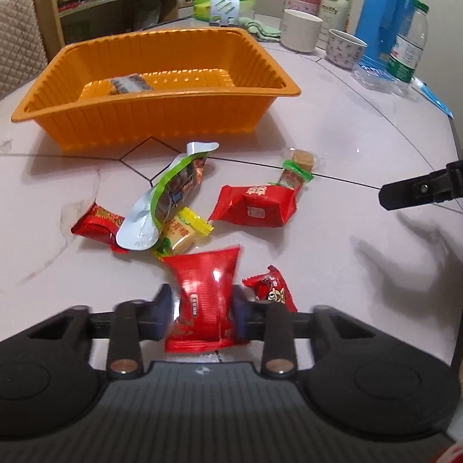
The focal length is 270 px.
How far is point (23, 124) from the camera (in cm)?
28.8
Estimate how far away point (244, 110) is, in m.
0.242
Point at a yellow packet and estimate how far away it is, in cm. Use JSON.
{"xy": [182, 232], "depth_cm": 18.9}
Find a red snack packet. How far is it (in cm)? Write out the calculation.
Pixel: (205, 285)
Opposite edges: (200, 252), (206, 352)
Span in the image = sqrt((206 - 200)**2 + (352 - 252)**2) = 100 px
Real span ~ 5.8 cm
Depth = focal length * real span / span in the image = 270 * 5.8 / 100 = 15.7 cm
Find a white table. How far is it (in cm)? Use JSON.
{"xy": [351, 228], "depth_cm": 21.5}
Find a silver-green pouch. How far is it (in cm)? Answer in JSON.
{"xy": [166, 199], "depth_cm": 17.5}
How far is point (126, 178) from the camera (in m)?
0.235
